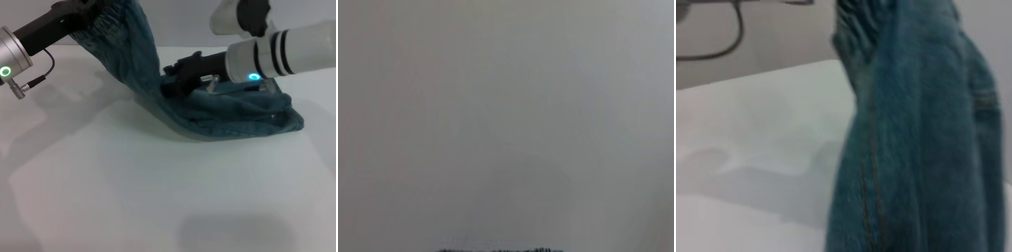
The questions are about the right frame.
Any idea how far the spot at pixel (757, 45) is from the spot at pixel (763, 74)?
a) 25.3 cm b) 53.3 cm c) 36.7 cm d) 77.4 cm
a)
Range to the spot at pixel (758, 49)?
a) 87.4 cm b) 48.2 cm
a)
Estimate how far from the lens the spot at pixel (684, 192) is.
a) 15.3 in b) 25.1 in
a)
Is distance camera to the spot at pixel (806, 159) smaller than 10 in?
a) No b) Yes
a)
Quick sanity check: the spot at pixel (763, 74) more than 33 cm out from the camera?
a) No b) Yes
b)
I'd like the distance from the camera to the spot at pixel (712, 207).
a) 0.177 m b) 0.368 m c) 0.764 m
b)
